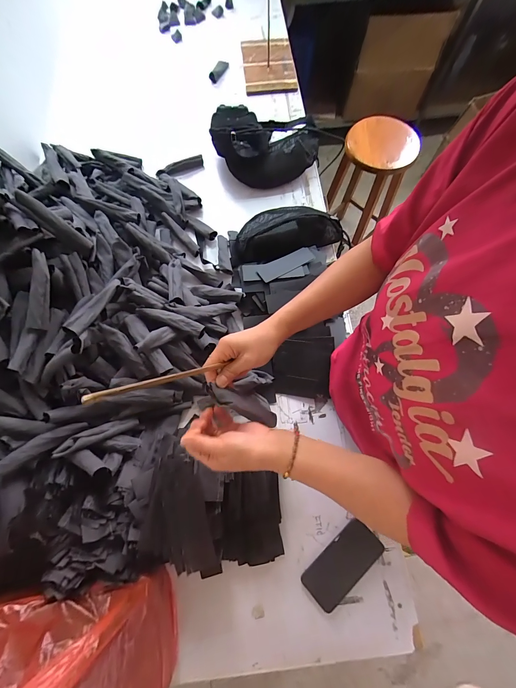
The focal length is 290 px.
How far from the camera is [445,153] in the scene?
0.29 metres

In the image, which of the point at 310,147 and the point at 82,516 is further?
the point at 310,147

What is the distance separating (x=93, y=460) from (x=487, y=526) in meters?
0.57

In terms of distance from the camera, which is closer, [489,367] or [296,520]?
[489,367]

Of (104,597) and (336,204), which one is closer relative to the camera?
(104,597)

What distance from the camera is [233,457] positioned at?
1.240ft

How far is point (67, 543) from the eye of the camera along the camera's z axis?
0.51 meters

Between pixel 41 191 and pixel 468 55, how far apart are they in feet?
7.85

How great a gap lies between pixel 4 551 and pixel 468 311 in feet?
2.32

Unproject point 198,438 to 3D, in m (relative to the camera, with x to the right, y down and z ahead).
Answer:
(-0.081, 0.130, 0.399)

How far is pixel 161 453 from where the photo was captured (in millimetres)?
605

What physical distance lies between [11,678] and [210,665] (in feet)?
1.03

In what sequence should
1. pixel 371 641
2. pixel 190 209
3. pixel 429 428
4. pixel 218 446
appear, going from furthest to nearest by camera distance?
pixel 190 209
pixel 371 641
pixel 218 446
pixel 429 428

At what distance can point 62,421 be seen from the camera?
56.0cm

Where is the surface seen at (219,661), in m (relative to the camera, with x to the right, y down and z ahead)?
(-0.071, 0.591, 0.539)

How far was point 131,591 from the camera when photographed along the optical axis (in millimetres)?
474

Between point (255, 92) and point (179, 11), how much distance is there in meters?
0.50

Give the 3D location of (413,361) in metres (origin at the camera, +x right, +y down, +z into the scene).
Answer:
(0.151, 0.017, 0.282)

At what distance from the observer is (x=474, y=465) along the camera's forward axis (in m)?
0.23

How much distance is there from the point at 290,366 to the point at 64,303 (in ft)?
1.67

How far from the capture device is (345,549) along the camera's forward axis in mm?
577

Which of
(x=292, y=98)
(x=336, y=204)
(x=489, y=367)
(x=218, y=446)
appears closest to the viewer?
(x=489, y=367)

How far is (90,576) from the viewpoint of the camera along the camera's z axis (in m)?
0.49
